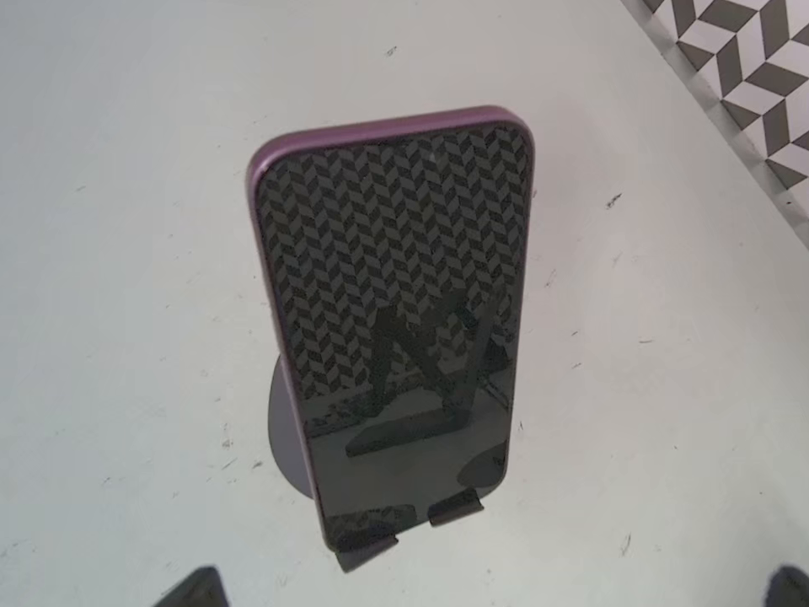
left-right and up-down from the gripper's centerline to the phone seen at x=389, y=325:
left: 2.4 cm, up: 0.5 cm
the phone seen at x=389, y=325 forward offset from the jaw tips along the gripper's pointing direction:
7.4 cm
